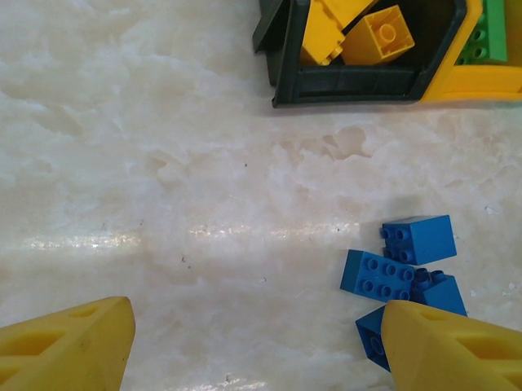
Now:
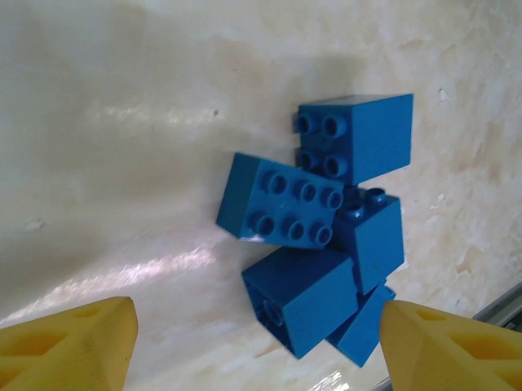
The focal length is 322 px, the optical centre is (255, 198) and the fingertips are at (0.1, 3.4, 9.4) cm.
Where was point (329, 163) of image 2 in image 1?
[402, 254]
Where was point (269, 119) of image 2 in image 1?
[366, 232]
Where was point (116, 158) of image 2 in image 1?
[294, 252]
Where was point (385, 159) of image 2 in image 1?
[436, 251]
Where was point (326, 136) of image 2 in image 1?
[398, 239]
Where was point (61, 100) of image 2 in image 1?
[276, 227]
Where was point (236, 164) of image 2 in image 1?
[349, 255]
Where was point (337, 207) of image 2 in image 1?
[410, 279]
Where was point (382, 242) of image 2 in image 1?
[446, 304]
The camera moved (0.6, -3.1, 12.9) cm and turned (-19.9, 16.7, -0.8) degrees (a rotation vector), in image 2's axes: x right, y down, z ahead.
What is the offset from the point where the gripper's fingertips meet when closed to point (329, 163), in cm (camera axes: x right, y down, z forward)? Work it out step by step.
In image 1: (402, 254)
Lens distortion: small
Corrected for the turn = (402, 254) rotated by (19.9, -16.7, 0.8) degrees = (299, 142)
Parallax in x = 299 - 329 = -30 px
Pixels from centre = 299 - 255 = 44 px
Depth = (focal length * move right - pixels from centre * move ahead) / parallax = (322 * 0.6 - 44 * 12.9) / (-30) = (193.2 - 567.6) / (-30) = -374.4 / (-30) = 12.5 cm
Right of the camera = (x - centre x) * depth / focal length = (329 - 255) * 12.5 / 322 = 2.9 cm
Down from the camera = (y - centre y) * depth / focal length = (163 - 198) * 12.5 / 322 = -1.4 cm
Offset = (right, down, depth) - fingertips = (2.9, -1.4, 12.5) - (0.1, 3.4, 9.4) = (2.8, -4.8, 3.1) cm
Between the fingers? no
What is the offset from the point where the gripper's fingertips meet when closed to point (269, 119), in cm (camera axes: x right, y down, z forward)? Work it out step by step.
In image 1: (366, 232)
Lens distortion: small
Corrected for the turn = (366, 232) rotated by (19.9, -16.7, 0.8) degrees = (269, 120)
Parallax in y = 120 - 119 = 1 px, too small to triangulate
Depth ~ 13.7 cm
Right of the camera = (x - centre x) * depth / focal length = (269 - 255) * 13.7 / 322 = 0.6 cm
Down from the camera = (y - centre y) * depth / focal length = (119 - 198) * 13.7 / 322 = -3.4 cm
Offset = (right, down, depth) - fingertips = (0.6, -3.4, 13.7) - (0.1, 3.4, 9.4) = (0.5, -6.8, 4.3) cm
Between the fingers? no
